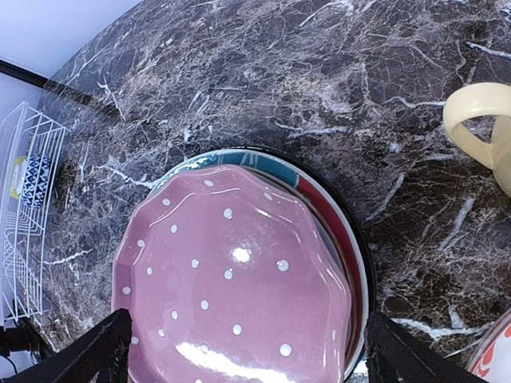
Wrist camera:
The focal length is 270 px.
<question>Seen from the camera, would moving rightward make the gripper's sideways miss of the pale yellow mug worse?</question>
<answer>no</answer>
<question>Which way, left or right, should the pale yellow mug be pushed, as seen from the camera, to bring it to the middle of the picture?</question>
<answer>left</answer>
